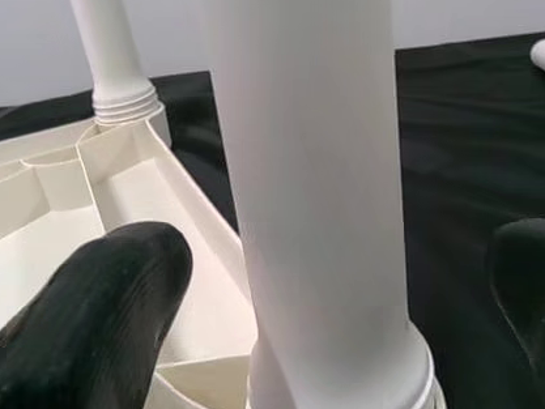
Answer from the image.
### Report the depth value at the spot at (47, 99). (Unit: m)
0.63

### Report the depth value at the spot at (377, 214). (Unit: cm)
11

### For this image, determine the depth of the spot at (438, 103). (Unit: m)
0.46

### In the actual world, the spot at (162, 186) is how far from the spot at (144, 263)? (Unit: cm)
31

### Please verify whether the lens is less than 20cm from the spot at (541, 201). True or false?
false

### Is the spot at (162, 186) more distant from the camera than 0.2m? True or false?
true

